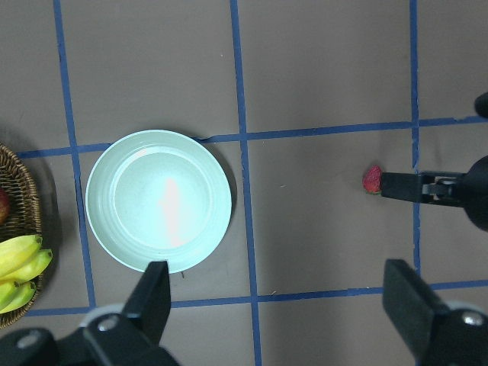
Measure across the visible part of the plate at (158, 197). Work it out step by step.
Actual span ≈ 19.6 cm
Edges: (85, 197), (230, 204)
Span in the image = √((230 − 85)² + (204 − 197)²) = 145 px
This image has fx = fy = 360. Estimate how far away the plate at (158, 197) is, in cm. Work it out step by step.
Depth = focal length × actual span / span in the image = 360 × 19.6 / 145 = 48.7 cm
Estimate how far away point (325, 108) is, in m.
0.490
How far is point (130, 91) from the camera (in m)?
0.489
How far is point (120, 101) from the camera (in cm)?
49.1
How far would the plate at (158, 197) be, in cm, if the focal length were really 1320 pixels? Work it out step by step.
Depth = focal length × actual span / span in the image = 1320 × 19.6 / 145 = 178.4 cm
